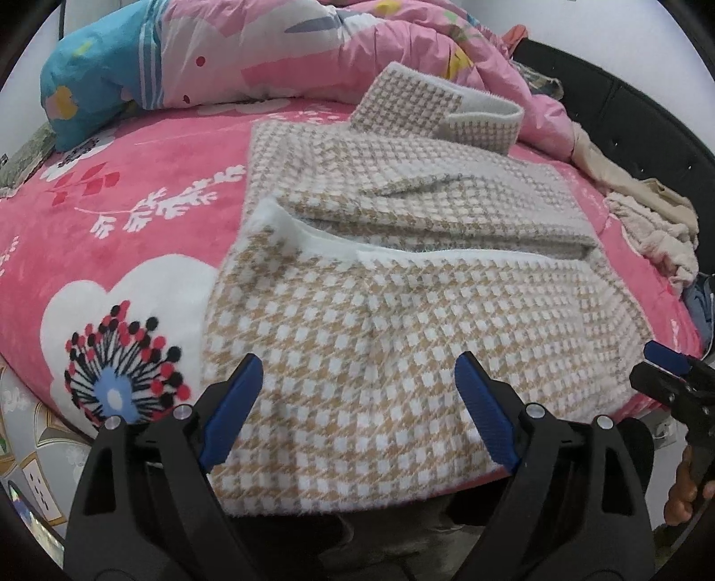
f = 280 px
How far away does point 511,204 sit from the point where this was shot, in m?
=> 0.224 metres
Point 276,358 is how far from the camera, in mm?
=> 141 millimetres
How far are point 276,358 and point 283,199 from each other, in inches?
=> 4.2 inches
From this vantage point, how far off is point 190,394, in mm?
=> 133 millimetres
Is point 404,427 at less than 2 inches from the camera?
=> no
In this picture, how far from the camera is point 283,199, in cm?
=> 18.0 centimetres
